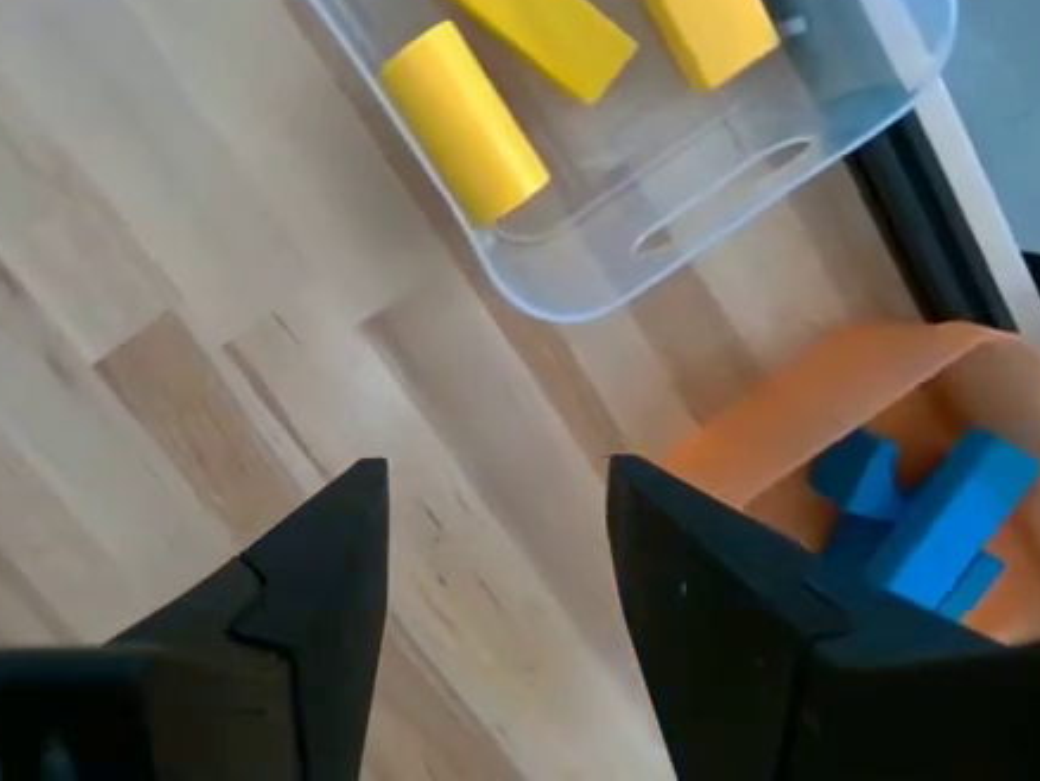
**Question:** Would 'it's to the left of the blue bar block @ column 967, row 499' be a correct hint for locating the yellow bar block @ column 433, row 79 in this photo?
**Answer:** Yes

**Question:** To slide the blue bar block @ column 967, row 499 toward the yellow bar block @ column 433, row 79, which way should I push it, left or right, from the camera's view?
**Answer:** Left

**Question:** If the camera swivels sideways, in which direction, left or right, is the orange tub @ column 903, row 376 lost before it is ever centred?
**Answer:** Left

